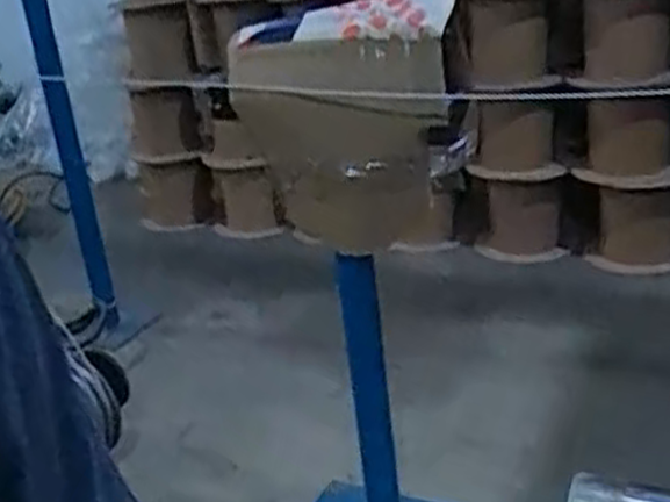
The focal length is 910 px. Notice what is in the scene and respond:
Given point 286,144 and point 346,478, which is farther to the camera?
point 346,478

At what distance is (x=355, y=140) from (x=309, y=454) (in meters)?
1.08

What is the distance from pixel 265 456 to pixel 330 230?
0.92 meters

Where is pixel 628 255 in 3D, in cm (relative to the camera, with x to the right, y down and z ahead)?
(90.5, 1.2, 279.4)

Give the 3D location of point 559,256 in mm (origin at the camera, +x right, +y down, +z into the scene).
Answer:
(708, 16, 2865)

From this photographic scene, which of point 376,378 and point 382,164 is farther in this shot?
point 376,378

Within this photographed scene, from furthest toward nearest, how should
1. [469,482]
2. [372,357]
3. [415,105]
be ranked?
[469,482]
[372,357]
[415,105]

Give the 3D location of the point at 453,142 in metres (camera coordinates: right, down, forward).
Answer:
(0.177, -0.162, 1.358)

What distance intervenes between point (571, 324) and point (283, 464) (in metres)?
0.94

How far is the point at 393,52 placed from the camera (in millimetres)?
1283

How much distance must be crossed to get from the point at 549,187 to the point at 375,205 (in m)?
1.67

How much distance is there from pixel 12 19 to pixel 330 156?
1.43 metres

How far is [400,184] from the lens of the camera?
132.7cm

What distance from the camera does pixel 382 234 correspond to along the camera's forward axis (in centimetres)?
141.5

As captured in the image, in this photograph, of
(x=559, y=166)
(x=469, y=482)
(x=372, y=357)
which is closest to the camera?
(x=372, y=357)

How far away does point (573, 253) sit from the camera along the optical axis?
2893 millimetres

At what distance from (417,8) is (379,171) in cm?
23.7

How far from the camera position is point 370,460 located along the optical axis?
1.87 meters

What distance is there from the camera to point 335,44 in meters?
1.29

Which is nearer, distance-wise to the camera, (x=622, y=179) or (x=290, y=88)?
(x=290, y=88)

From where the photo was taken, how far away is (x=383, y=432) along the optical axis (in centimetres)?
184.7

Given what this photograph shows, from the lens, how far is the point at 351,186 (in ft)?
4.46

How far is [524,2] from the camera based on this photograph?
2.34 meters
